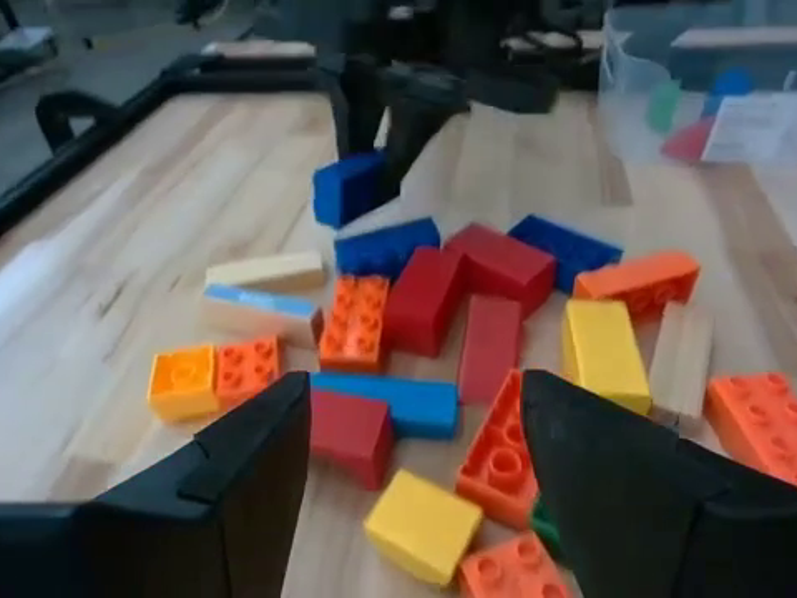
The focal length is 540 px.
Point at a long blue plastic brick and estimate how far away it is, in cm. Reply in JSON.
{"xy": [372, 251], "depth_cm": 32.8}
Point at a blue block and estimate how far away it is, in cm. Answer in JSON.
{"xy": [420, 399], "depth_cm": 25.9}
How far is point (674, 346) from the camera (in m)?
0.269
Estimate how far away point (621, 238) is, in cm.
36.0
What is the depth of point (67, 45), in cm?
395.8
